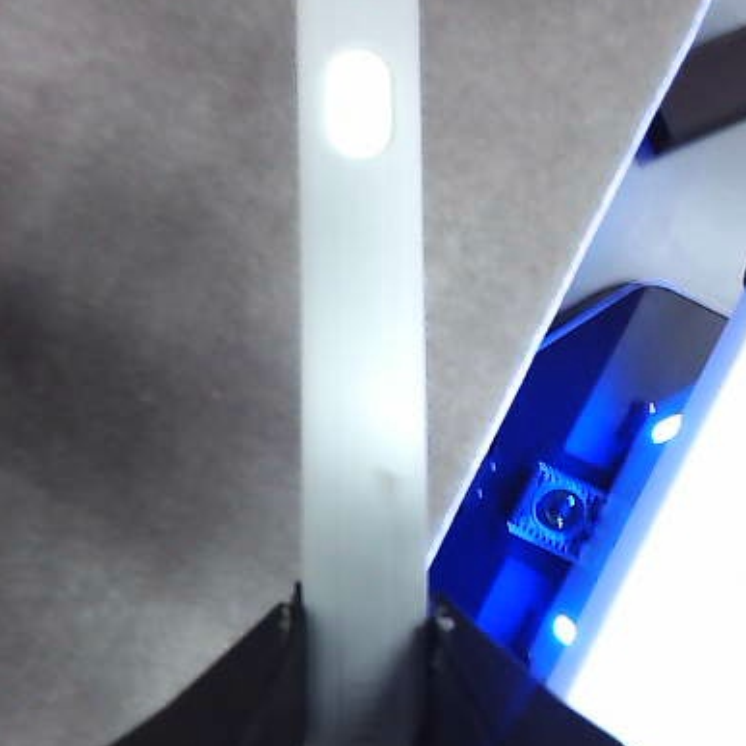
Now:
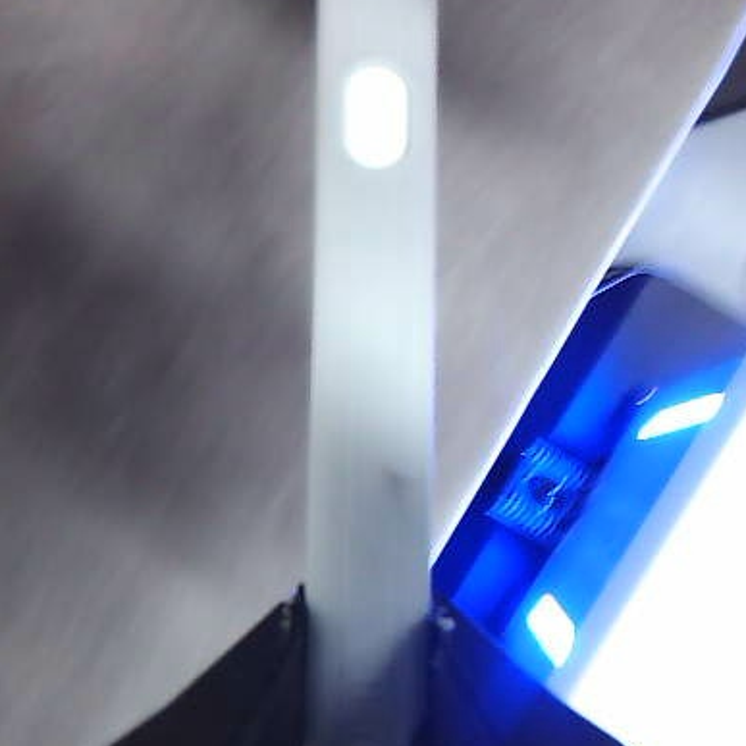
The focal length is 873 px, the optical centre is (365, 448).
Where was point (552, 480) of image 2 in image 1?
[565, 496]
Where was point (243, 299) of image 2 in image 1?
[257, 282]
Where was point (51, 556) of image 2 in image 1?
[87, 535]
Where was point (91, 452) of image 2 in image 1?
[121, 434]
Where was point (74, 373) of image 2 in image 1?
[102, 360]
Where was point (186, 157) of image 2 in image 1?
[196, 154]
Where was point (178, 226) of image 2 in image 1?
[192, 218]
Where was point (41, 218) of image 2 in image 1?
[65, 219]
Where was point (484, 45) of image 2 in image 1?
[468, 35]
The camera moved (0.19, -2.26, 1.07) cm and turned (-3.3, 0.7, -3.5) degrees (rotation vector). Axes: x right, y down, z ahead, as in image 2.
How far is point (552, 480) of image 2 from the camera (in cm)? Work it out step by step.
In image 1: (565, 496)
Lens distortion: small
Without the rotation = (565, 496) rotated by (3.3, -0.7, 3.5) degrees = (552, 457)
Shift in y = 457 - 480 = -23 px
Pixels from centre = 457 - 448 = 9 px
Depth = (focal length · move down - pixels from centre · move ahead) / shift = (873 · (-2.26) - 9 · 1.07) / (-23) = (-1972.98 - 9.63) / (-23) = -1982.61 / (-23) = 86.2 cm
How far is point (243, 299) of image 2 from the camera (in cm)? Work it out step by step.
In image 1: (257, 282)
Lens distortion: small
Without the rotation = (257, 282) rotated by (3.3, -0.7, 3.5) degrees = (257, 222)
Shift in y = 222 - 299 = -77 px
Pixels from centre = 222 - 448 = -226 px
Depth = (focal length · move down - pixels from centre · move ahead) / shift = (873 · (-2.26) - (-226) · 1.07) / (-77) = (-1972.98 - (-241.82)) / (-77) = -1731.16 / (-77) = 22.5 cm
